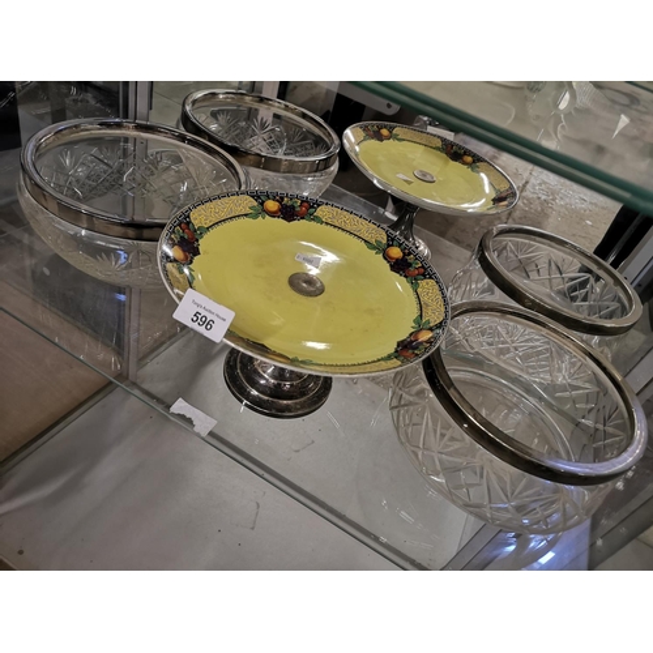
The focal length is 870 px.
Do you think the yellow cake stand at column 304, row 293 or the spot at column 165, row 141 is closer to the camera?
The yellow cake stand at column 304, row 293 is the nearer one.
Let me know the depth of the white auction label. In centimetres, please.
Its depth is about 58.9 centimetres.
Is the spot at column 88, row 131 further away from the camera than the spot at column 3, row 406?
No
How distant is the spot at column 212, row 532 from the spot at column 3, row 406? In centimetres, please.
The distance is about 26.4 centimetres.
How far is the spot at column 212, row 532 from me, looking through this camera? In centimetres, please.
I'd say 86.7 centimetres.
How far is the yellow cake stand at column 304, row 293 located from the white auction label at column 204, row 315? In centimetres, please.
9.3 centimetres or so.
